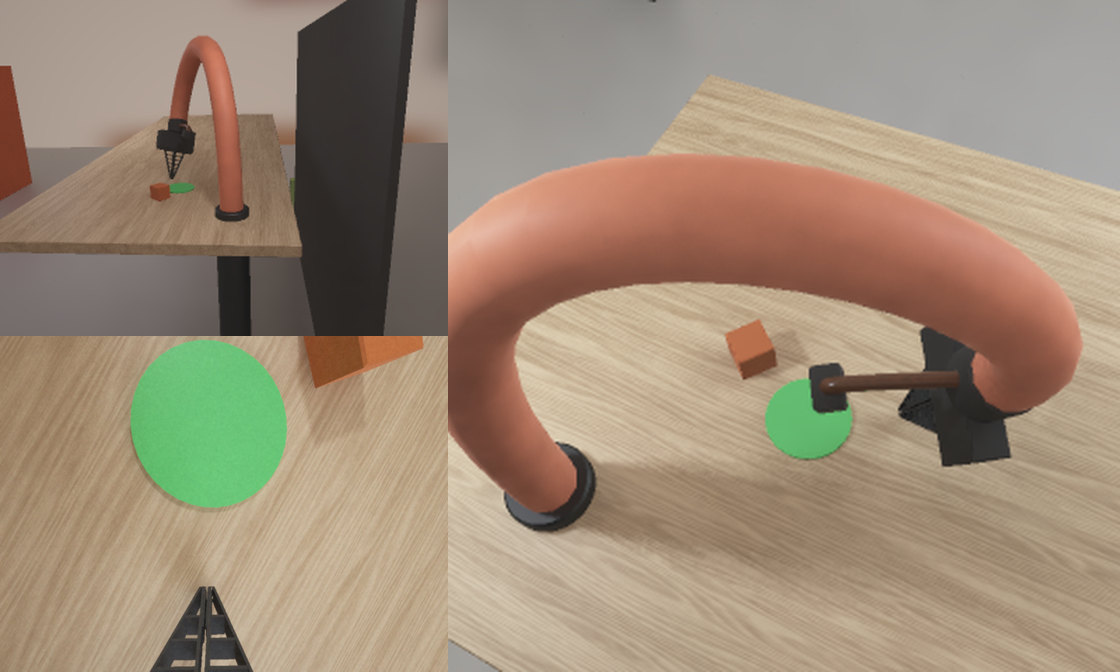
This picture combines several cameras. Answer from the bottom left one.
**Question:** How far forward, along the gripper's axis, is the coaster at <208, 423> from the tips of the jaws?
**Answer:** Close to 1.1 in.

